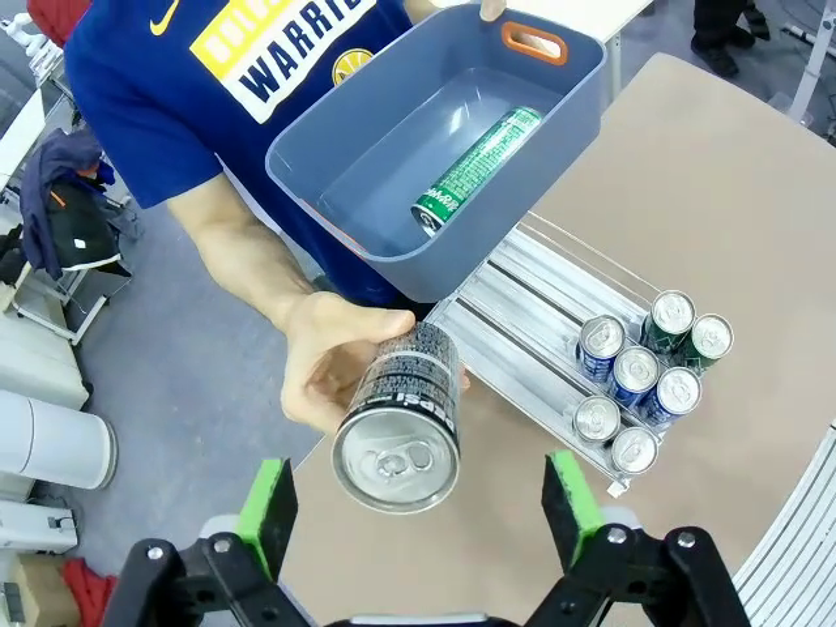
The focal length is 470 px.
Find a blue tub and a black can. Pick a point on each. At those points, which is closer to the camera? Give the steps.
Blue tub: at (431, 255), depth ≈ 32.7 cm
Black can: at (399, 417), depth ≈ 18.2 cm
Comparison: 18.2 < 32.7
Closer: black can
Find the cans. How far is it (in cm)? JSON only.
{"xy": [634, 371], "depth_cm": 46.9}
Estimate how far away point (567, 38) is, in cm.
38.1
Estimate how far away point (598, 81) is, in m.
0.350
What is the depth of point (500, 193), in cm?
34.7
